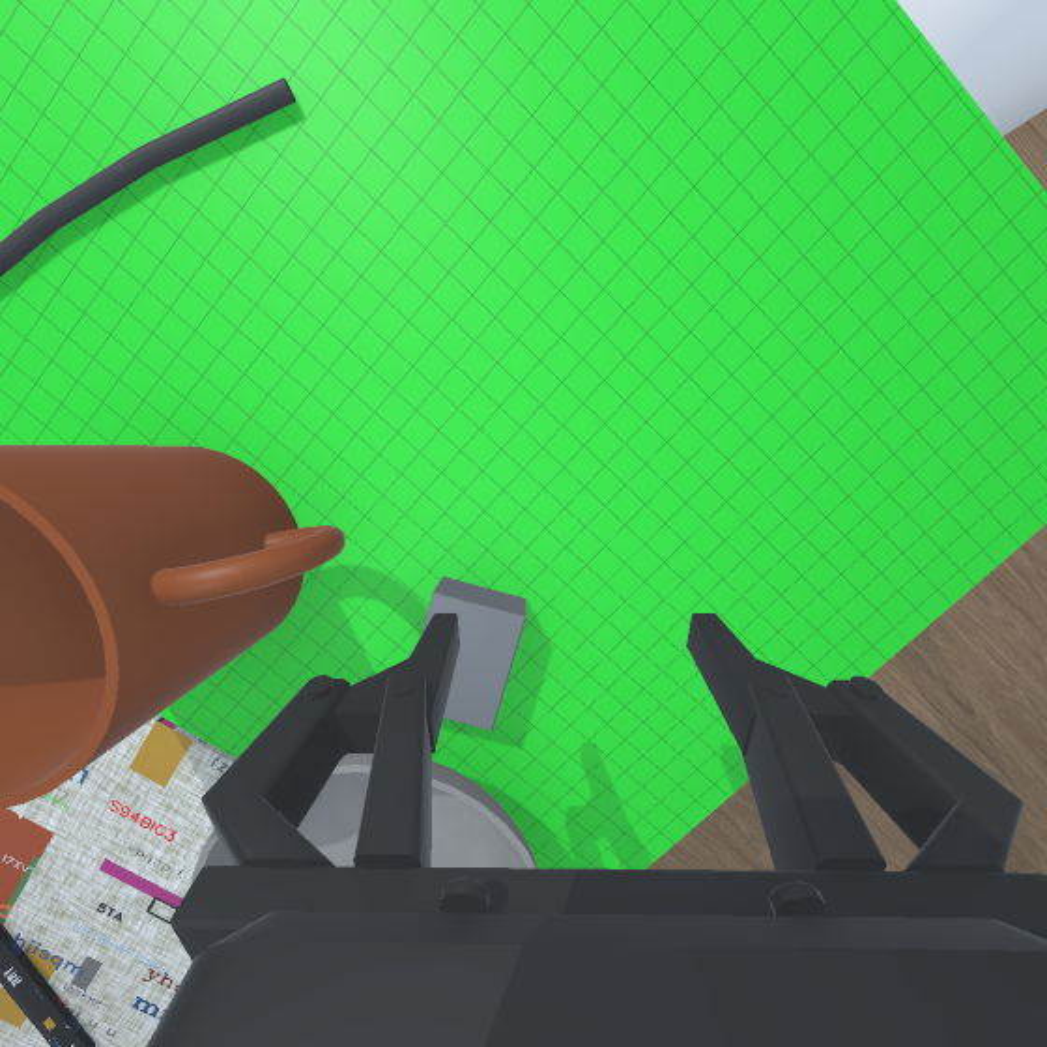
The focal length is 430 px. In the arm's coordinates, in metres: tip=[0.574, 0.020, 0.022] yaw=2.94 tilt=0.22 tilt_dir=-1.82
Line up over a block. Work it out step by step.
Block: pixel (481, 647)
Where the gripper would land: (551, 547)
Offset right in the picture ≈ -0.029 m
Offset up in the picture ≈ -0.036 m
Picture right, in the arm's axes = (cos(yaw), sin(yaw)) = (cos(2.94), sin(2.94)) = (-0.980, 0.200)
Picture up, in the arm's axes = (-sin(yaw), cos(yaw)) = (-0.200, -0.980)
Move = offset right × picture right + offset up × picture up = -0.029 × (-0.980, 0.200) + (-0.036) × (-0.200, -0.980) = (0.036, 0.029) m
New position = tip + move = (0.574, 0.020) + (0.036, 0.029) = (0.610, 0.049) m
Length of the move = √(0.036² + 0.029²) = 0.046 m
Lined up before moving (within 0.02 m)? 0.046 ≥ 0.02, so no
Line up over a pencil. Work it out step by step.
Pencil: pixel (38, 997)
Where the gripper would land: (551, 547)
Offset right in the picture ≈ -0.259 m
Offset up in the picture ≈ -0.231 m
Picture right, in the arm's axes = (cos(yaw), sin(yaw)) = (cos(2.94), sin(2.94)) = (-0.980, 0.200)
Picture up, in the arm's axes = (-sin(yaw), cos(yaw)) = (-0.200, -0.980)
Move = offset right × picture right + offset up × picture up = -0.259 × (-0.980, 0.200) + (-0.231) × (-0.200, -0.980) = (0.300, 0.175) m
New position = tip + move = (0.574, 0.020) + (0.300, 0.175) = (0.874, 0.195) m
Length of the move = √(0.300² + 0.175²) = 0.347 m
Lined up before moving (within 0.02 m)? 0.347 ≥ 0.02, so no
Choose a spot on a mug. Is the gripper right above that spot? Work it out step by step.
Mug: pixel (129, 589)
Where the gripper would land: (551, 547)
Offset right in the picture ≈ -0.109 m
Offset up in the picture ≈ 0.008 m (measured parallel to the ground, though from here the point appears below the landing spot)
Picture right, in the arm's axes = (cos(yaw), sin(yaw)) = (cos(2.94), sin(2.94)) = (-0.980, 0.200)
Picture up, in the arm's axes = (-sin(yaw), cos(yaw)) = (-0.200, -0.980)
Move = offset right × picture right + offset up × picture up = -0.109 × (-0.980, 0.200) + 0.008 × (-0.200, -0.980) = (0.105, -0.030) m
New position = tip + move = (0.574, 0.020) + (0.105, -0.030) = (0.679, -0.010) m
Length of the move = √(0.105² + (-0.030)²) = 0.109 m
Lined up (within 0.02 m)? 0.109 ≥ 0.02, so no
